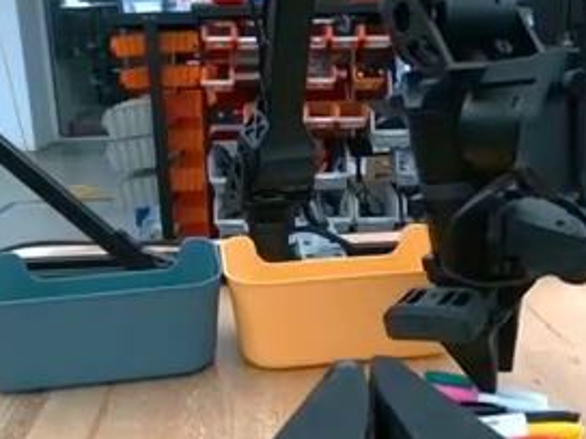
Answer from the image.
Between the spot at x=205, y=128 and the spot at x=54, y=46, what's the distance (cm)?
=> 295
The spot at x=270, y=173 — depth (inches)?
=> 28
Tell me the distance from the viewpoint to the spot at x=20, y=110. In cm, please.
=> 512
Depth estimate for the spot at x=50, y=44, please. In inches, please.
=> 201
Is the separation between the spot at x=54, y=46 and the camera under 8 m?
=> Yep
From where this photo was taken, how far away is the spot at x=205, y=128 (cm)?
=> 268
